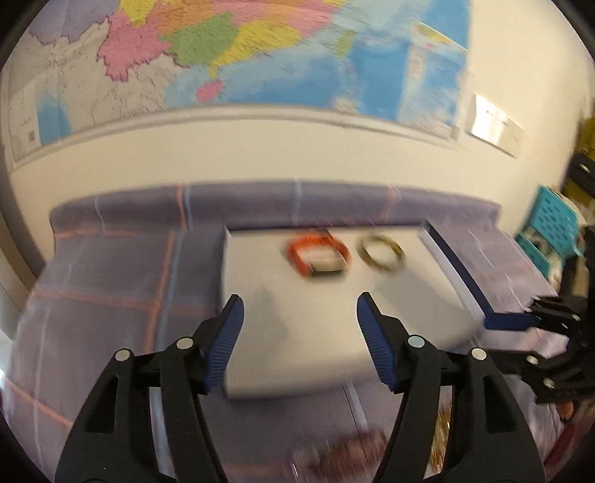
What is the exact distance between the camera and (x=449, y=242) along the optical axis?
1.087 ft

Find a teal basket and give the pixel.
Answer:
(550, 222)

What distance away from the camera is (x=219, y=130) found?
0.885ft

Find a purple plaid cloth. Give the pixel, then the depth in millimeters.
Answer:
[111,297], 181 millimeters

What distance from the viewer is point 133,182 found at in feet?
0.92

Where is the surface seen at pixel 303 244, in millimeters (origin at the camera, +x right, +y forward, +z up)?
(4, 270, -6)

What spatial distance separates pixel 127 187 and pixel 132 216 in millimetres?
50

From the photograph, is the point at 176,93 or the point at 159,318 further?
the point at 176,93

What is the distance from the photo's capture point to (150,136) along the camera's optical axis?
0.25 meters

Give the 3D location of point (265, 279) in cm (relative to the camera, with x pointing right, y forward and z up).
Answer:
(-3.6, 24.0, -4.3)

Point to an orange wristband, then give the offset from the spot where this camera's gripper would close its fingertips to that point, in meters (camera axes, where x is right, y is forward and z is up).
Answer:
(319, 255), offset (0.025, 0.146, 0.016)

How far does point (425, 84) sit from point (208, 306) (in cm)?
42.9

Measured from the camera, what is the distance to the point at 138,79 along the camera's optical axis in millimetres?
188

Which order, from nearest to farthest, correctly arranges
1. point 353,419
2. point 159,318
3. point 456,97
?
1. point 353,419
2. point 159,318
3. point 456,97

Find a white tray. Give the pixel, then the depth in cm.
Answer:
[282,334], 19.4 cm

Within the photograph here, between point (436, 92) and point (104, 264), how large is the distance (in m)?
0.55

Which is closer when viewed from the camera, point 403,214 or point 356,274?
point 356,274

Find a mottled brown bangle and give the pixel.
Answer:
[379,252]

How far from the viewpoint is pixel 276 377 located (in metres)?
0.16

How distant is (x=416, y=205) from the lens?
38.1 centimetres

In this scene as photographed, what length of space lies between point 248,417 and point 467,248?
15.92 inches

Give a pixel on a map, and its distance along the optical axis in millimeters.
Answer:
(260, 55), 213 millimeters

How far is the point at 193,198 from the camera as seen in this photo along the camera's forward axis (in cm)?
29.9
